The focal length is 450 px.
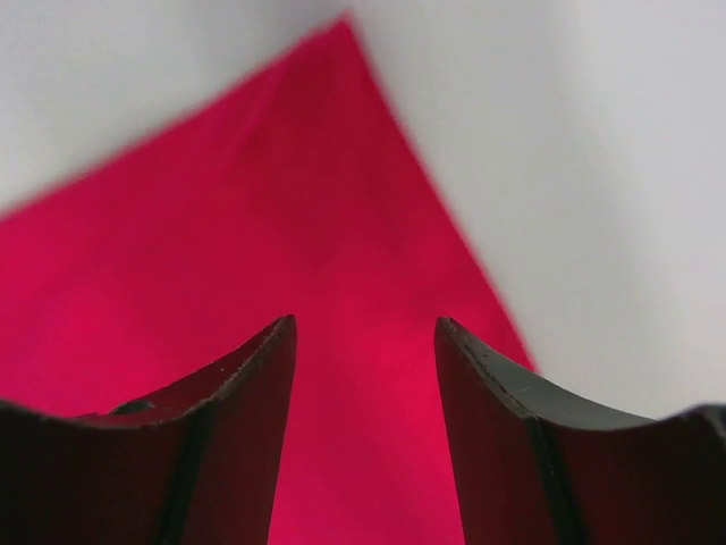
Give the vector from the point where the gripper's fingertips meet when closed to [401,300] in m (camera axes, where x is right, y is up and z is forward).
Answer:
(0.016, 0.005, 0.057)

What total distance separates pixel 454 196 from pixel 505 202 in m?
0.02

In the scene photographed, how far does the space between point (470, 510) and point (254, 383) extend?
0.06 metres

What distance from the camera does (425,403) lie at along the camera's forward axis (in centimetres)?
22.3

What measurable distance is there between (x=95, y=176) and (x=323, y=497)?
206 mm

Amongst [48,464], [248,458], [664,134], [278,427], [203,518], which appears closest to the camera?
[48,464]

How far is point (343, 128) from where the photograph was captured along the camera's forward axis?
0.19 meters

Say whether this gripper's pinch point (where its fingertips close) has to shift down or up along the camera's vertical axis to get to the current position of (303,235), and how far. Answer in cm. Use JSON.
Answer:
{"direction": "up", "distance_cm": 3.5}

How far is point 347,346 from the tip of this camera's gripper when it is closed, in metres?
0.07

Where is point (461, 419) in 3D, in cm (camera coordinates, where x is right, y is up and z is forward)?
(2.3, -3.5, 10.9)

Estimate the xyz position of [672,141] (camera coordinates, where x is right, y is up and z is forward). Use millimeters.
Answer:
(122, 54, 177)

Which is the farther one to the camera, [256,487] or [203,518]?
[256,487]

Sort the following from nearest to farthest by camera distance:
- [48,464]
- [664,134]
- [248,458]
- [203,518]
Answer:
[48,464]
[203,518]
[248,458]
[664,134]

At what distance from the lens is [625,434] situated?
4.2cm

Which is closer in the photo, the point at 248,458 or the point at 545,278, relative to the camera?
the point at 248,458

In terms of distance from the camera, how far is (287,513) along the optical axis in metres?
0.26

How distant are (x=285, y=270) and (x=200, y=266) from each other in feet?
0.14

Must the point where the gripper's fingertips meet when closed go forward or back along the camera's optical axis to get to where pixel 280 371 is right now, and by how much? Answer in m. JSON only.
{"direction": "back", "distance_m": 0.024}

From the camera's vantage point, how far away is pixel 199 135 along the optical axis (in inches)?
7.61

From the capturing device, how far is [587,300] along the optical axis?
20.0 cm

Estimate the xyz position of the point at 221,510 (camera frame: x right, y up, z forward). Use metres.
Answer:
(-0.026, -0.041, 0.077)

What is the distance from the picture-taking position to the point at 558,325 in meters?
0.20

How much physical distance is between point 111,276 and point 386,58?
0.17 m

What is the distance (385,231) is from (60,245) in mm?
159

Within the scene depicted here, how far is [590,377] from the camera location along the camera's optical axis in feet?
0.69

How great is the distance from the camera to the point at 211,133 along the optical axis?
192 mm
